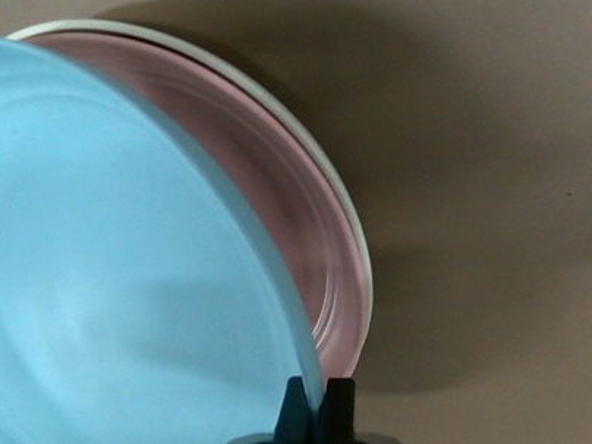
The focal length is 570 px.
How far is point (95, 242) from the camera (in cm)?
16.5
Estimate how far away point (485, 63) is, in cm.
18.8
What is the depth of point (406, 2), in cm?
18.5
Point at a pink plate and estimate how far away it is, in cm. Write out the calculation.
Location: (283, 213)
Edges: (98, 19), (371, 313)
Size in pixels = √((371 − 98)² + (313 − 19)²) = 401 px
Actual size ≈ 13.6 cm
Distance = focal length × actual size ÷ size in pixels = 570 × 13.6 ÷ 401 = 19.3 cm
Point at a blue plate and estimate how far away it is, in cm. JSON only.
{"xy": [78, 301], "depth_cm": 17.4}
